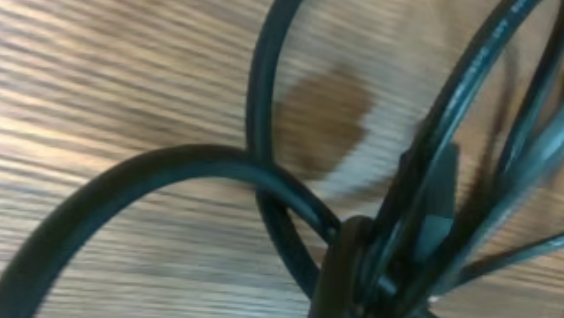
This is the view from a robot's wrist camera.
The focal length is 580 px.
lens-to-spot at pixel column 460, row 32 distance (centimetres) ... 17.4
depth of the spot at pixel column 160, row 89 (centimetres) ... 14.1
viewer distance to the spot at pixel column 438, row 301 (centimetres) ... 20.2
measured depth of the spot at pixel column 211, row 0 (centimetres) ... 14.0
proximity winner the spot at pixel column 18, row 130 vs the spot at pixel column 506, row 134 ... spot at pixel column 18, row 130
